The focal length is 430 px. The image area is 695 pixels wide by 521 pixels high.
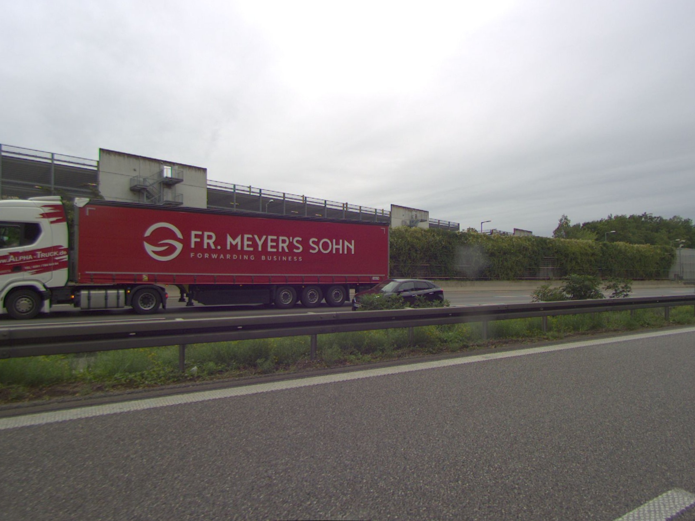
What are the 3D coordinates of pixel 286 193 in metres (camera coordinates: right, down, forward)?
(-10.02, -10.49, 69.51)

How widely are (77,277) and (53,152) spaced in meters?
40.7

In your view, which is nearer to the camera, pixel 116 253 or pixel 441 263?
pixel 116 253

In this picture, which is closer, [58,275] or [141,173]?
[58,275]

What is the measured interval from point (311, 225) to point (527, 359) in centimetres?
1361

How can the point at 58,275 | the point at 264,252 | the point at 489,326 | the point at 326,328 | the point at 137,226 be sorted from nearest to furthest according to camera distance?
the point at 326,328 < the point at 489,326 < the point at 58,275 < the point at 137,226 < the point at 264,252

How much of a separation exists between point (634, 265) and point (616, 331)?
5104 centimetres

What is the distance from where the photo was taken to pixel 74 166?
4730 centimetres

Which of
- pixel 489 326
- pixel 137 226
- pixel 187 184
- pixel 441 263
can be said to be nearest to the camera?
pixel 489 326

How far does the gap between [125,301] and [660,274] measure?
63.5m

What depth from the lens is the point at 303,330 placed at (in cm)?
618

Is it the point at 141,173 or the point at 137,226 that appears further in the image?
the point at 141,173

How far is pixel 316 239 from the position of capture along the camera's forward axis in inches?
767

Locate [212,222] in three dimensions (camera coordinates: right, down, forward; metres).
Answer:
(-5.40, -1.47, 16.86)

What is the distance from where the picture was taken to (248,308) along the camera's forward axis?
1747 cm

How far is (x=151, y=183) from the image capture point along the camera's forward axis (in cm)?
5311

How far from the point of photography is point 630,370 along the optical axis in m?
6.29

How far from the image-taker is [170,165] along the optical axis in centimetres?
5492

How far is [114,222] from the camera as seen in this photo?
14954 mm

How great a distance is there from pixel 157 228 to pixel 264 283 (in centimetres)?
494

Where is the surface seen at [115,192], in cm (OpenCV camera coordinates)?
(-2786, -784, 5001)

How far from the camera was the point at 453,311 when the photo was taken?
314 inches

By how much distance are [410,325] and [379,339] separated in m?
0.83
